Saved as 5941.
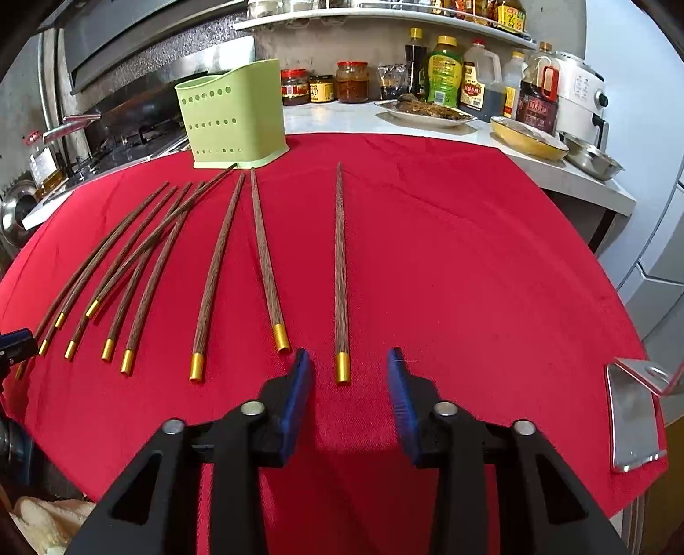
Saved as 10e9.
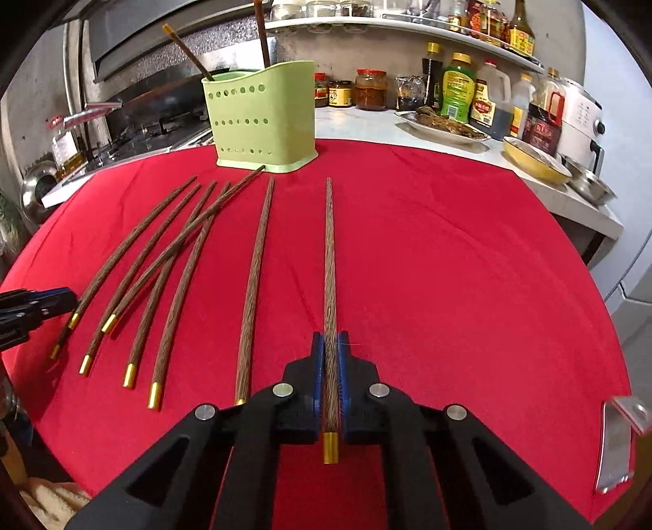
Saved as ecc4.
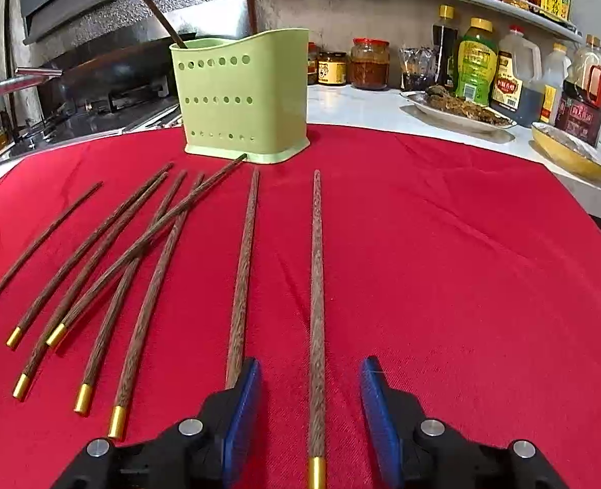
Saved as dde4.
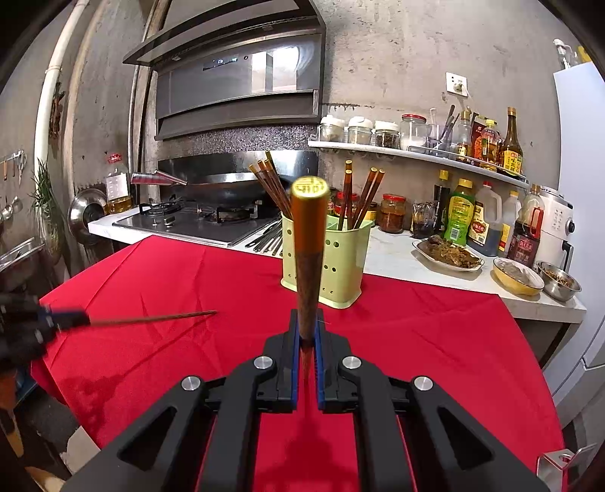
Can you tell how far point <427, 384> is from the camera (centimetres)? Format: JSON {"answer_cm": 5.5}
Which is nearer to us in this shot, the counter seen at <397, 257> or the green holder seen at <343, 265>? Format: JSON {"answer": "green holder"}
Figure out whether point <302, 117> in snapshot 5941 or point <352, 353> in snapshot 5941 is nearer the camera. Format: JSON {"answer": "point <352, 353> in snapshot 5941"}
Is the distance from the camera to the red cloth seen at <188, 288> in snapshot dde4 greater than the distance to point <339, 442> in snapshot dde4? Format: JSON {"answer": true}
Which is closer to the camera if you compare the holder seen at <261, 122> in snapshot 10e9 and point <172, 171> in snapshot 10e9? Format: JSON {"answer": "holder seen at <261, 122> in snapshot 10e9"}
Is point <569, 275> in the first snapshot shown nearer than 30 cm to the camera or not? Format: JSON {"answer": true}
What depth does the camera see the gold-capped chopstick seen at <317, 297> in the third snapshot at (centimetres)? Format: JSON {"answer_cm": 17.2}
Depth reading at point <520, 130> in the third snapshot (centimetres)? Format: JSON {"answer_cm": 55.0}
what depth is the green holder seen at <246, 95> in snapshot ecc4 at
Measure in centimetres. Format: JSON {"answer_cm": 28.1}
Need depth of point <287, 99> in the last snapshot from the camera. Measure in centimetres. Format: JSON {"answer_cm": 74.5}
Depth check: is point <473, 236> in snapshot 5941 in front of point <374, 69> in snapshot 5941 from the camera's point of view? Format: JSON {"answer": true}
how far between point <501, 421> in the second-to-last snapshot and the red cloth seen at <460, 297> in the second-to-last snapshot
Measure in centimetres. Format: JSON {"answer_cm": 8.0}
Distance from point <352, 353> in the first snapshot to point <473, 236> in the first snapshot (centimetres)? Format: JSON {"answer_cm": 14.3}
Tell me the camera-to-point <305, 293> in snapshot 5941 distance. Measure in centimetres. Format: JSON {"answer_cm": 16.5}
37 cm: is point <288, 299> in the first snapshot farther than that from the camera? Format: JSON {"answer": false}
